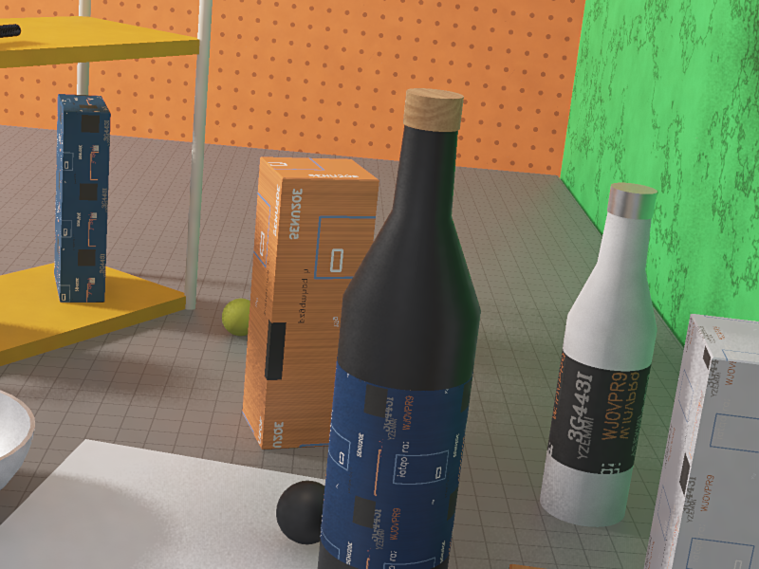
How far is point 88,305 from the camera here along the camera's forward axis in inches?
44.66

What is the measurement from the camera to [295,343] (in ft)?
2.936

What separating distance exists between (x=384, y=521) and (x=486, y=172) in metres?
1.296

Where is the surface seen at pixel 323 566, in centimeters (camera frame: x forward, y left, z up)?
(71.0, 3.2, -16.1)

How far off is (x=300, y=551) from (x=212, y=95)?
2431 mm

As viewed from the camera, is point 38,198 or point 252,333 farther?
point 38,198

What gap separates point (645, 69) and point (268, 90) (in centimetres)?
169.4

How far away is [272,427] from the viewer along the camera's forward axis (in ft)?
2.987

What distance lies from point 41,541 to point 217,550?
10.8cm

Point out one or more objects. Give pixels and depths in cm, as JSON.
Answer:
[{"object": "bottle", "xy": [404, 366], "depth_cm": 65.0}, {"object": "ball", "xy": [236, 317], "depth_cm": 111.6}]

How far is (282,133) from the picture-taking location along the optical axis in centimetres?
308.8

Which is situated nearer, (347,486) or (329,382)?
(347,486)

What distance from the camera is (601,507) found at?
846mm

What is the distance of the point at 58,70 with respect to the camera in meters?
3.159

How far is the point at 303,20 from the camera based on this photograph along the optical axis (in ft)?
9.837

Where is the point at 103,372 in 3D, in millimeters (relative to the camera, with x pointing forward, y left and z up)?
(1024, 227, -72)

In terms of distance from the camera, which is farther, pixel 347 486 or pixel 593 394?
pixel 593 394

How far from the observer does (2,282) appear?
1.174m
